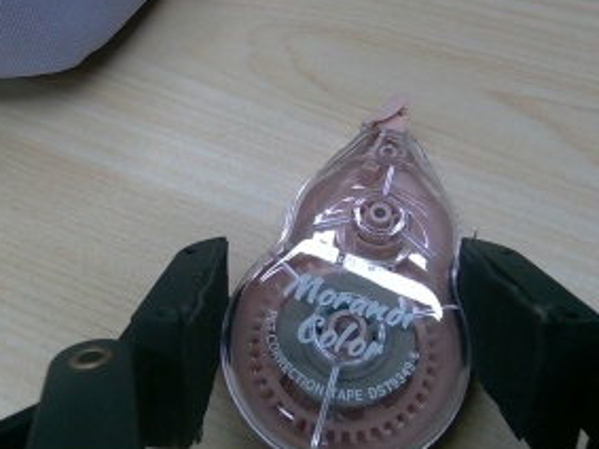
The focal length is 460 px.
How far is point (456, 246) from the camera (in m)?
0.10
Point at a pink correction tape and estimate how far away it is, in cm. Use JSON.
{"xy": [343, 352], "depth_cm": 7.8}
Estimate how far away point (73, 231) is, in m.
0.12
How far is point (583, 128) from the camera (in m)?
0.14
